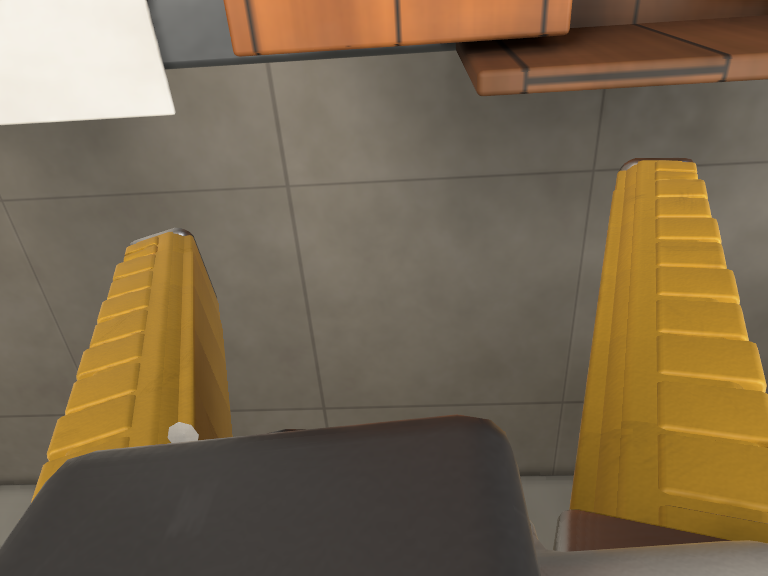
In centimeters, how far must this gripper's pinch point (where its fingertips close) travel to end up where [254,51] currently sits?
9.0

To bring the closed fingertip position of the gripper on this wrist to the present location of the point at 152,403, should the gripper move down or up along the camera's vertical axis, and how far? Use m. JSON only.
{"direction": "down", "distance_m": 0.035}

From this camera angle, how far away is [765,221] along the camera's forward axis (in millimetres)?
1122

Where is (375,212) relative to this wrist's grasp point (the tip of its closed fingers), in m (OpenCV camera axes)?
(-0.023, -0.139, 0.972)

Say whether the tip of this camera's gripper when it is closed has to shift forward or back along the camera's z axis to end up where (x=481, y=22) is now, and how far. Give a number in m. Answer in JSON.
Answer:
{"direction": "forward", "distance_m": 0.021}

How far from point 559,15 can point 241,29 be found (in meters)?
0.11

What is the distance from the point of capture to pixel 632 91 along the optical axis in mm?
1001

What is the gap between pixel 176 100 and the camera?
103.7 centimetres

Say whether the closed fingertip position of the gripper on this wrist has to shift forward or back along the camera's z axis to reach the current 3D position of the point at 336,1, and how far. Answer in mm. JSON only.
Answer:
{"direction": "forward", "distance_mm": 20}

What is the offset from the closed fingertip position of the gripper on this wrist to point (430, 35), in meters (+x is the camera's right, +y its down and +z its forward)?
(0.011, -0.072, 0.024)

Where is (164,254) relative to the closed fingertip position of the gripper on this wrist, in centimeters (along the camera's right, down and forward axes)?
(-6.4, 0.6, -1.8)

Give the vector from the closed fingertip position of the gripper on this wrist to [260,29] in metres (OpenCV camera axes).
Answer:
(-0.048, -0.074, 0.025)

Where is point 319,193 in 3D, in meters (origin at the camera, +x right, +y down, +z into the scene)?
(-0.130, -0.190, 1.123)

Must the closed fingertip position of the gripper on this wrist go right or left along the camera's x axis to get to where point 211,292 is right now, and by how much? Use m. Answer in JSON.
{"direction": "left", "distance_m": 0.058}

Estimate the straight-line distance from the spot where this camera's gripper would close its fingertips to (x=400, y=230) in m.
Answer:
1.00

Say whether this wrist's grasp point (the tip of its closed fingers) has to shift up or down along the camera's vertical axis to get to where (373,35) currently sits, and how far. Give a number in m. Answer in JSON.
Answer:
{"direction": "up", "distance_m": 0.072}

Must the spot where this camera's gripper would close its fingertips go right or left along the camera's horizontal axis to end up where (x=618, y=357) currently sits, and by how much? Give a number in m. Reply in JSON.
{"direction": "right", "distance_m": 0.030}

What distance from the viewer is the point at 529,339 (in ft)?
4.24
